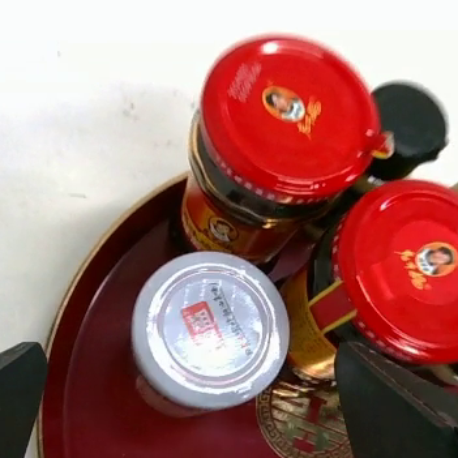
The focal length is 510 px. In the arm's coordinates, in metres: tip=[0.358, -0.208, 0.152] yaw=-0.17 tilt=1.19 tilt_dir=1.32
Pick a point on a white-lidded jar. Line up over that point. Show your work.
White-lidded jar: pixel (209, 313)
Where the gripper would land: (169, 375)
Offset right in the image ≈ 0.015 m
Offset up in the image ≈ 0.024 m
Image right, in the arm's axes = (cos(yaw), sin(yaw)) = (cos(-0.17), sin(-0.17)) = (0.986, -0.169)
Image up, in the arm's axes = (-sin(yaw), cos(yaw)) = (0.169, 0.986)
Move = offset right * image right + offset up * image up = 0.015 * (0.986, -0.169) + 0.024 * (0.169, 0.986) = (0.019, 0.021) m
New position = tip + move = (0.358, -0.208) + (0.019, 0.021) = (0.377, -0.187) m
Distance to move = sqrt(0.019^2 + 0.021^2) = 0.028 m
Lined up to begin with (within 0.02 m)? 0.028 >= 0.02, so no
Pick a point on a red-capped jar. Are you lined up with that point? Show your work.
Red-capped jar: pixel (410, 277)
Where the gripper would land: (169, 375)
Offset right in the image ≈ 0.075 m
Offset up in the image ≈ 0.029 m
Image right, in the arm's axes = (cos(yaw), sin(yaw)) = (cos(-0.17), sin(-0.17)) = (0.986, -0.169)
Image up, in the arm's axes = (-sin(yaw), cos(yaw)) = (0.169, 0.986)
Move = offset right * image right + offset up * image up = 0.075 * (0.986, -0.169) + 0.029 * (0.169, 0.986) = (0.079, 0.016) m
New position = tip + move = (0.358, -0.208) + (0.079, 0.016) = (0.437, -0.192) m
Distance to move = sqrt(0.079^2 + 0.016^2) = 0.081 m
Lined up (within 0.02 m)? 0.081 >= 0.02, so no
